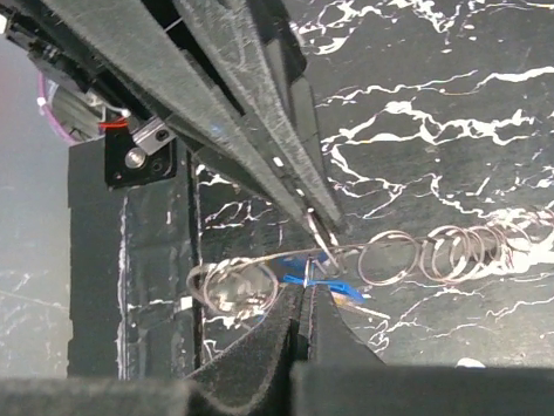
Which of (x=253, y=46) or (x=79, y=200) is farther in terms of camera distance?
(x=79, y=200)

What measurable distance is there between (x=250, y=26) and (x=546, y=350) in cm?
30.5

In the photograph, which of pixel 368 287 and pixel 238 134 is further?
pixel 368 287

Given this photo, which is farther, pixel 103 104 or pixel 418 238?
pixel 103 104

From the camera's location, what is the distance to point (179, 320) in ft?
1.42

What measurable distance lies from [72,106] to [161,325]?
25.0 centimetres

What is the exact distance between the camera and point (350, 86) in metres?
0.44

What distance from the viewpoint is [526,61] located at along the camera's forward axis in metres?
0.40

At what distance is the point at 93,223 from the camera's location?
1.596 feet

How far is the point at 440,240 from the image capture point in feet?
1.24

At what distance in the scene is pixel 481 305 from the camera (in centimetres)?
35.3

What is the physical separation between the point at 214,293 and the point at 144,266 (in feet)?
0.25

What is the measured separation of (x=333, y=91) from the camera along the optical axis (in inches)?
17.53

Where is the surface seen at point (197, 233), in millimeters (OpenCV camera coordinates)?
(-68, 23, 453)

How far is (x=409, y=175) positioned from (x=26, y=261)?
363 mm

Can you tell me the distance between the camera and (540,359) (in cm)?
33.0

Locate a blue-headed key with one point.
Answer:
(349, 292)

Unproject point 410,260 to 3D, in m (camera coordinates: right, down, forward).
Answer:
(0.103, 0.041, 0.380)
